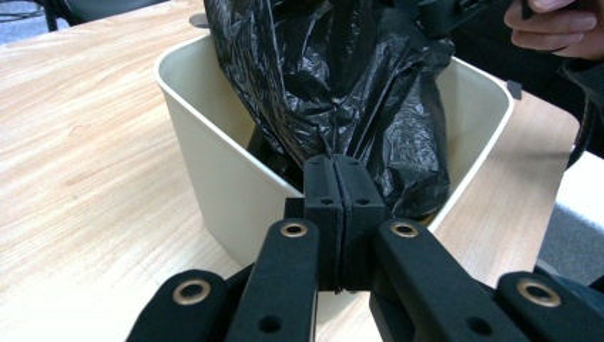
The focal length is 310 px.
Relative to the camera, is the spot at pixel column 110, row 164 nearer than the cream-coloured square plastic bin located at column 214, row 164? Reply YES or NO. NO
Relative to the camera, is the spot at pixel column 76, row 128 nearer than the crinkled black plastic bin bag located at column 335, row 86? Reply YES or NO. NO
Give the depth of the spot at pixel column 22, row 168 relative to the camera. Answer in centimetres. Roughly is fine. 27 centimetres
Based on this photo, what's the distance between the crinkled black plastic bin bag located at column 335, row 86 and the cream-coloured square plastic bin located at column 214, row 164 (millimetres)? 76 millimetres
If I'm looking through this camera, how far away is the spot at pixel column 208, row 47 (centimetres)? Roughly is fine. 18 centimetres
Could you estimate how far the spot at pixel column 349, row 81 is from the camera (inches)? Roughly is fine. 6 inches
